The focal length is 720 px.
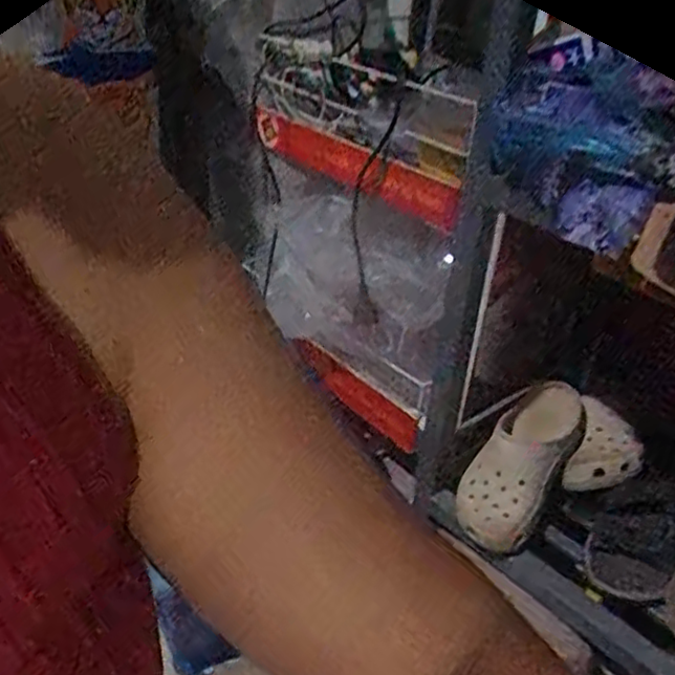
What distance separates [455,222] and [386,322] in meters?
0.194

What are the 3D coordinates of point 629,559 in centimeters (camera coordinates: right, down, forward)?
(35.0, 26.6, 85.8)

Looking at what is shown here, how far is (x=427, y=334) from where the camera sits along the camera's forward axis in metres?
0.924

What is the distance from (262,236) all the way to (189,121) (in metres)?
0.233

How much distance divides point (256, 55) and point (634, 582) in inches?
34.24

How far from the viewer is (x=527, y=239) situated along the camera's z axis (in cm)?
71.5

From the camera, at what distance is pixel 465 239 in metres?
0.805

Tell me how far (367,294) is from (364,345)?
71 millimetres

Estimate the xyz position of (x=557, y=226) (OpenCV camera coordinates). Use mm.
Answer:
(196, -98, 637)

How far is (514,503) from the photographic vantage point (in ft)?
2.887

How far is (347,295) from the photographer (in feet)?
3.216

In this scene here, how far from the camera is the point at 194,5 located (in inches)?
44.51

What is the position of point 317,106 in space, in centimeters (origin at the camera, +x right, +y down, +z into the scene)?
(-3.0, -33.6, 103.9)

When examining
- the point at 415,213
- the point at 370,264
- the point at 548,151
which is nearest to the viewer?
the point at 548,151

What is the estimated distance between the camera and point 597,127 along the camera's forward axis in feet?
1.799

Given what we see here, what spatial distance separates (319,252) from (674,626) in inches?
25.04

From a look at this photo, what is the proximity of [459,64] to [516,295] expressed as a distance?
267 millimetres

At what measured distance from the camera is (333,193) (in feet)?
3.214

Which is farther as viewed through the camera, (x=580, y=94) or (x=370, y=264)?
(x=370, y=264)

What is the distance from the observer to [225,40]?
1.094 meters

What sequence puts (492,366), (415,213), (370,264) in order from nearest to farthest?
(415,213) → (370,264) → (492,366)

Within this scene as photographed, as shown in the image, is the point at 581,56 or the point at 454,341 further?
the point at 454,341
